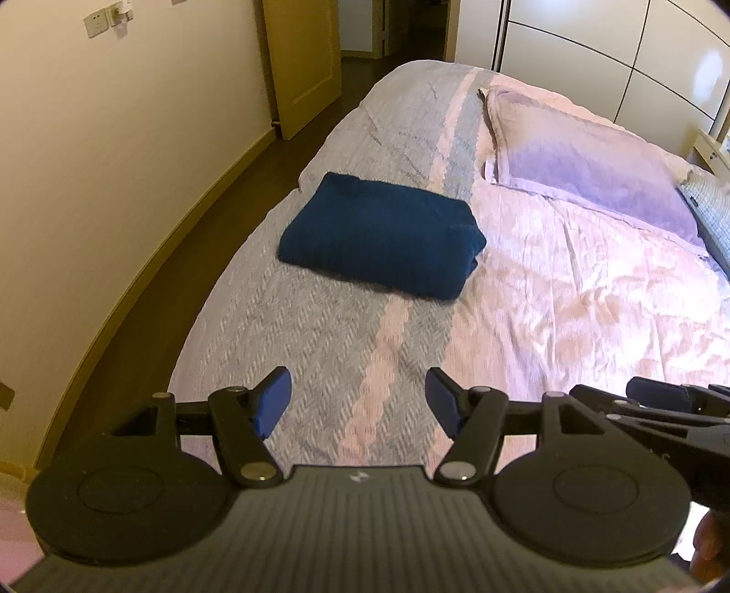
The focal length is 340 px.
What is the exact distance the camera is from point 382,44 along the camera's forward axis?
8.053 feet

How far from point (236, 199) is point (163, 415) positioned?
1.526m

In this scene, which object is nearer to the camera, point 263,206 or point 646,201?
point 646,201

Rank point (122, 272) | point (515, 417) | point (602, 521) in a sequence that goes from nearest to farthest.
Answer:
1. point (602, 521)
2. point (515, 417)
3. point (122, 272)

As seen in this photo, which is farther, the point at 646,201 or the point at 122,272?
the point at 122,272

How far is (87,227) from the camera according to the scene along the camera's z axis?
0.852 metres

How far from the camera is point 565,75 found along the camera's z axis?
4.793 feet

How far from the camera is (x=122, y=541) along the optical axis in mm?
34

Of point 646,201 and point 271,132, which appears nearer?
point 646,201

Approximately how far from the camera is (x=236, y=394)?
9.8 cm

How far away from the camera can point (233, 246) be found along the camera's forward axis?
1.288 metres

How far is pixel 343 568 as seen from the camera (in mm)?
38

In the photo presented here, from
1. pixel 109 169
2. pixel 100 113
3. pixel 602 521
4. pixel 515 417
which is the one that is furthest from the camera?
pixel 109 169

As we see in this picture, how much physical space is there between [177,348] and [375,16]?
9.455 feet

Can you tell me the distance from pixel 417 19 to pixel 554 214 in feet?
11.257

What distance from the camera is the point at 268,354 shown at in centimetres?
43.5

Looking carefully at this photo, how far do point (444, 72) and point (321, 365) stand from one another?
1100 millimetres

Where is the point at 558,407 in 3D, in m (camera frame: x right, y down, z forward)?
(0.057, 0.033, 0.081)

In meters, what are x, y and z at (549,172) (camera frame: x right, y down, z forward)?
(0.429, -0.270, 0.652)

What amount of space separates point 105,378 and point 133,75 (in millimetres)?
1064

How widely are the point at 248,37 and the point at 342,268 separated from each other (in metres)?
1.392

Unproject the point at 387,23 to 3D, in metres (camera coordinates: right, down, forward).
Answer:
(0.251, -2.357, 2.327)

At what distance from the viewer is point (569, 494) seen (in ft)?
0.151
